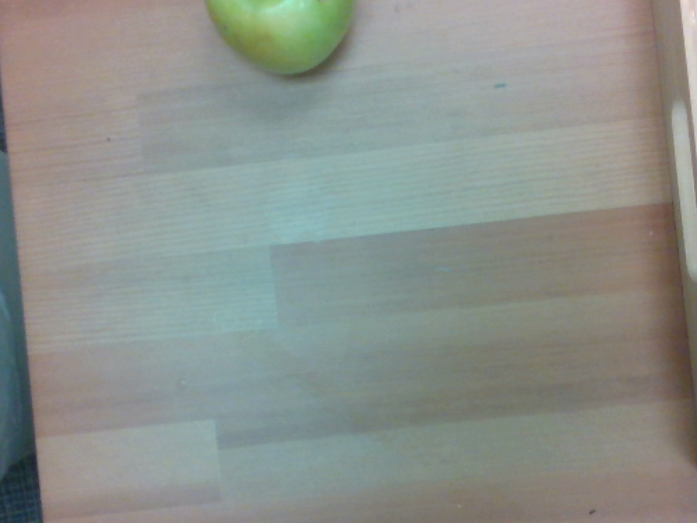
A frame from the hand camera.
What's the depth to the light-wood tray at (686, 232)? Roughly 42.5 centimeters from the viewpoint.
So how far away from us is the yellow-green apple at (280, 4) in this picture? Looks like 40.1 centimeters.
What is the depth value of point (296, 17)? Approximately 40.3 centimeters.
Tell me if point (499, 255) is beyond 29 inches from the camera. No.
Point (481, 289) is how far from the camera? 44.5 centimeters from the camera.
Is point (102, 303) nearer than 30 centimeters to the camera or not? No.
